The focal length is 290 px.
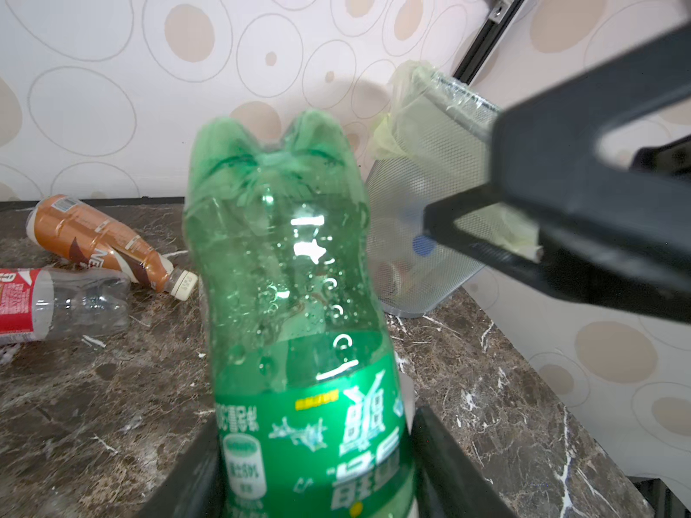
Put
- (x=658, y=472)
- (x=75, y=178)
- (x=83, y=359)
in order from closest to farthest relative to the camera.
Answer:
1. (x=83, y=359)
2. (x=75, y=178)
3. (x=658, y=472)

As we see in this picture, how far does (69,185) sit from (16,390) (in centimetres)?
26.6

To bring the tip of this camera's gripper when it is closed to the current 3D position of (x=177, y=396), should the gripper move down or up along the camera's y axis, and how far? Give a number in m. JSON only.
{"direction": "down", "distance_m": 0.078}

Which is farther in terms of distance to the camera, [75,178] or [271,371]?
[75,178]

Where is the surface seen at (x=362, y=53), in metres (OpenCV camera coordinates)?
(0.027, -0.326, 0.495)

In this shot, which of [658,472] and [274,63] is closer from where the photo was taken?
[274,63]

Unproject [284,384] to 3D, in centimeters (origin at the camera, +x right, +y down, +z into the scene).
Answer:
(-1.4, 2.7, 6.6)

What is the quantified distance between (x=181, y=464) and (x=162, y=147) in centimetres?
46.6

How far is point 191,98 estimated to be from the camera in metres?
0.391

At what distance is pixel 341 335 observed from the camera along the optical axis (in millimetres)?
71

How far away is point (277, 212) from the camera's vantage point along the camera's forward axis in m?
0.069

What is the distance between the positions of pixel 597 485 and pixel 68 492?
65.4 cm

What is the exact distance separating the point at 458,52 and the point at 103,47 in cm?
61.4

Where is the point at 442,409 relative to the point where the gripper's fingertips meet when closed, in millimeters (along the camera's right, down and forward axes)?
(142, 146, 325)

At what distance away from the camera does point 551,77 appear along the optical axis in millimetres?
562

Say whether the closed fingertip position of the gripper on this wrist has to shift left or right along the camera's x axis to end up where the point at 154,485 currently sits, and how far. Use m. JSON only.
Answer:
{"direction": "left", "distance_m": 0.152}

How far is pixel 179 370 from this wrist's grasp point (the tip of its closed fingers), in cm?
26.7

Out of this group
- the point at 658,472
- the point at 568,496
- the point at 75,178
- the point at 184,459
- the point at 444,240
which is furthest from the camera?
the point at 658,472

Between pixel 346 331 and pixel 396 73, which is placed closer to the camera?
pixel 346 331

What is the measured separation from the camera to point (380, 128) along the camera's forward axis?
41.8 centimetres

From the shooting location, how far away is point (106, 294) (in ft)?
0.841

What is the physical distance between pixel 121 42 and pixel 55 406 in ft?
1.175

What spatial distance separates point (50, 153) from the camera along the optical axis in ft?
1.102

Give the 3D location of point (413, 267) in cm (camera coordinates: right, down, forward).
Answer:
(9.8, 1.2, 43.6)

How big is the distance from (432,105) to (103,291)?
0.374 m

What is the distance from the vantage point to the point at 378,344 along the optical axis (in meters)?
0.077

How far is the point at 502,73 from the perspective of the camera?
616 millimetres
